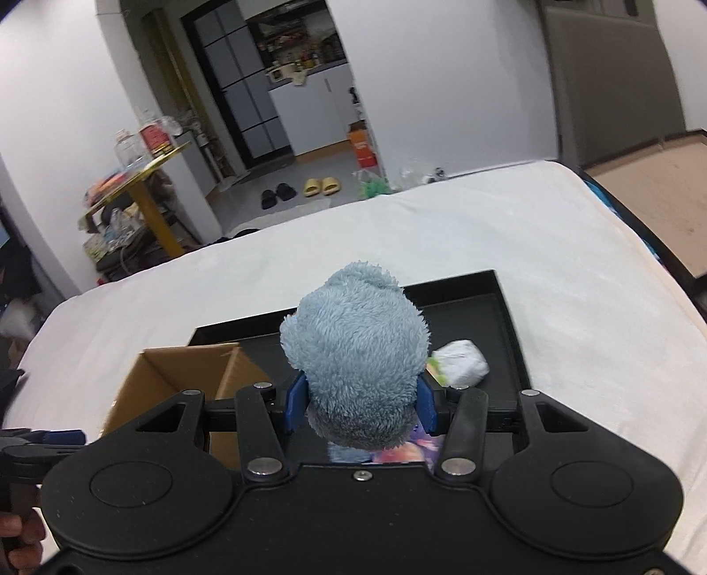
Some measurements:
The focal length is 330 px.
[INFO] depth reading for the surface at 528,123: 52 inches
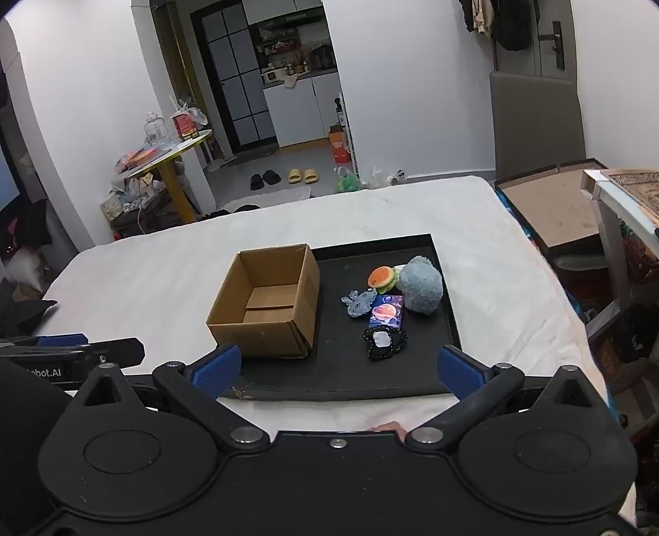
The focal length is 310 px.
[INFO] depth reading for the surface at 232,397: 19 inches
